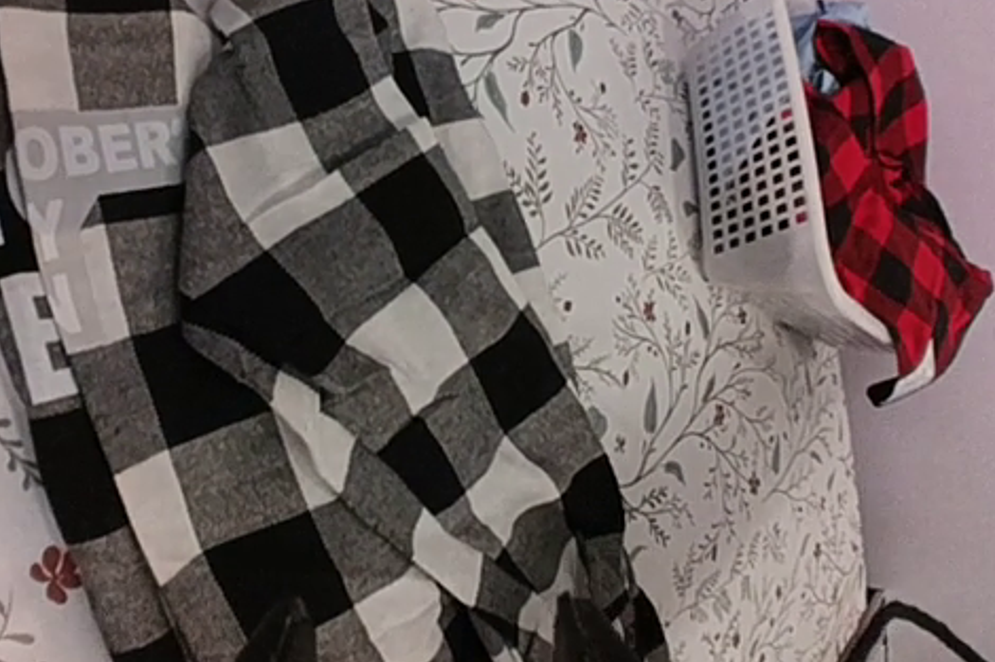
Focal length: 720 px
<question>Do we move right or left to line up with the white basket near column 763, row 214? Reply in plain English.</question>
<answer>Right, judging by the image.</answer>
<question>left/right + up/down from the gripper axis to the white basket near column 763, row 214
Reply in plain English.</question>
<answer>It's 206 mm right and 67 mm down in the gripper's frame.</answer>
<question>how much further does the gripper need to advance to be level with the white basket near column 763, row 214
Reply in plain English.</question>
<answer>Looks like 334 mm.</answer>
